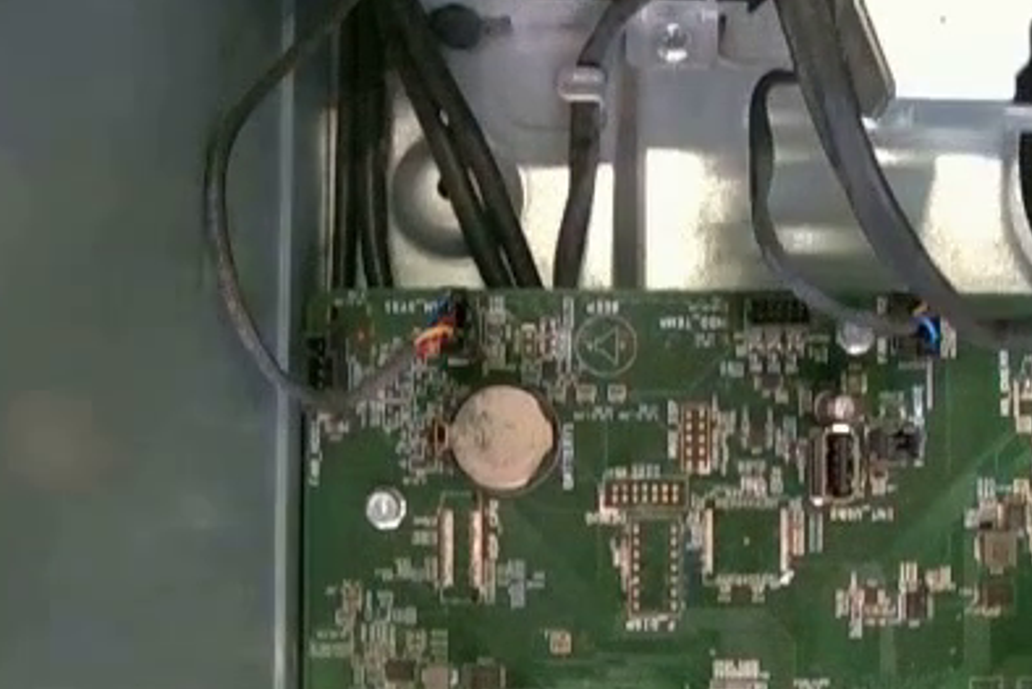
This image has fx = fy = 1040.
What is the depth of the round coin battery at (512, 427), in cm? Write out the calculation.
Physical size: about 2.0 cm
Endpoints: (466, 474), (538, 401)
Apparent size = sqrt((538 - 466)^2 + (474 - 401)^2) = 103 px
Distance = focal length * physical size / apparent size = 1040 * 2.0 / 103 = 20.2 cm
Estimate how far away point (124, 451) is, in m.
0.14
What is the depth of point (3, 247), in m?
0.12
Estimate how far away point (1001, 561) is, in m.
0.21
